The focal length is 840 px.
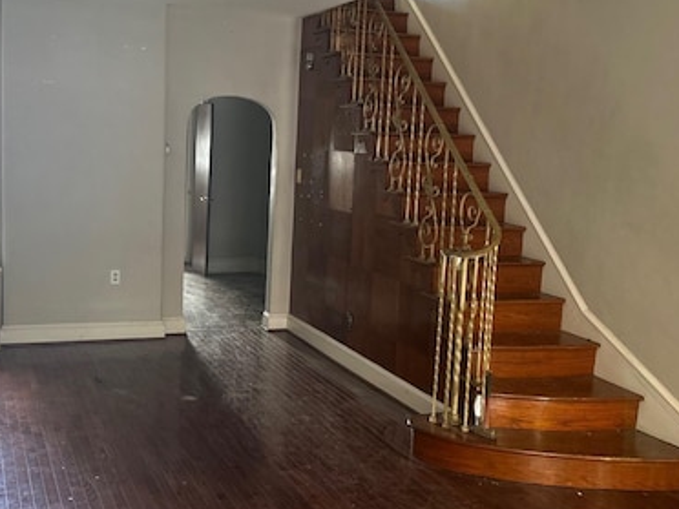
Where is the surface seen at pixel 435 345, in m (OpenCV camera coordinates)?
(0.56, 0.54, 5.03)

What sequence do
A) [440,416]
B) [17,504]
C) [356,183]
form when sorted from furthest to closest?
1. [356,183]
2. [440,416]
3. [17,504]

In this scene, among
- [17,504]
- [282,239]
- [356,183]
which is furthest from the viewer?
[282,239]

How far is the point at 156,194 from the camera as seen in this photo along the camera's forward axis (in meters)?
6.72

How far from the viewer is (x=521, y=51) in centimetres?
560

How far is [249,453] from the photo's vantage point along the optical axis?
14.4 feet

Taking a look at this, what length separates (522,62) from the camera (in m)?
5.58

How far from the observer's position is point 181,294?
702cm

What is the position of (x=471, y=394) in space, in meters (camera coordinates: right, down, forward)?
(0.71, 0.76, 4.62)

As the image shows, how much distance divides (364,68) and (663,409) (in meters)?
3.21

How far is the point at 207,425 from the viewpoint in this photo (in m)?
4.78

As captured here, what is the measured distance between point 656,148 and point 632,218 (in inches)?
15.8

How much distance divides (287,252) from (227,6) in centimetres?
213

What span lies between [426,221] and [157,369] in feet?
7.15

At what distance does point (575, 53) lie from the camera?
5104 mm

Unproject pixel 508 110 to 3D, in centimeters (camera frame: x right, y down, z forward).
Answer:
(113, -97, 574)

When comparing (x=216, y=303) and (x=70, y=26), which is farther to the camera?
(x=216, y=303)

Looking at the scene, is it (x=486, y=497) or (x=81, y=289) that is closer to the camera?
(x=486, y=497)

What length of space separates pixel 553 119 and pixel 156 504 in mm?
3304

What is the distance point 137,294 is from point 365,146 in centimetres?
230

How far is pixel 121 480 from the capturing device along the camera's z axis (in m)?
3.94

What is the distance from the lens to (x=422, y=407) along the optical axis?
5.18 m

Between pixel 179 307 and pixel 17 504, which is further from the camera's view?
pixel 179 307
